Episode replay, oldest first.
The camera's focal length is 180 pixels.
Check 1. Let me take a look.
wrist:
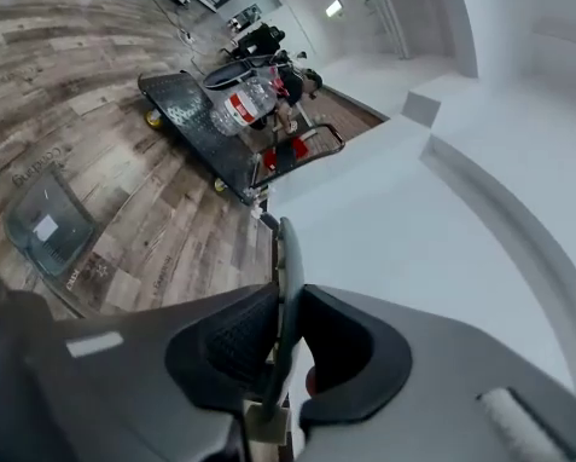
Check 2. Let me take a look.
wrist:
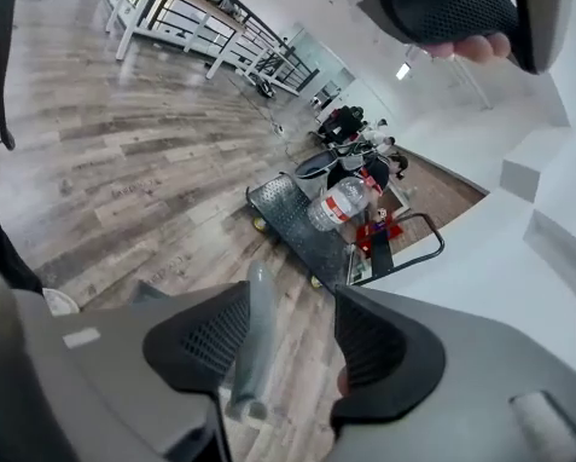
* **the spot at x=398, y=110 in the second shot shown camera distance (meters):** 19.81
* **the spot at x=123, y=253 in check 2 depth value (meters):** 2.70
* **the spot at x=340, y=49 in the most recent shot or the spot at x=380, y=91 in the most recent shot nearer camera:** spot at x=340, y=49 in the most recent shot
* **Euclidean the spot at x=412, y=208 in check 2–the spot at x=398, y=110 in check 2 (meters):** 19.51
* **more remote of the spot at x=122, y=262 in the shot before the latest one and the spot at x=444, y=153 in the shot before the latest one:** spot at x=444, y=153 in the shot before the latest one
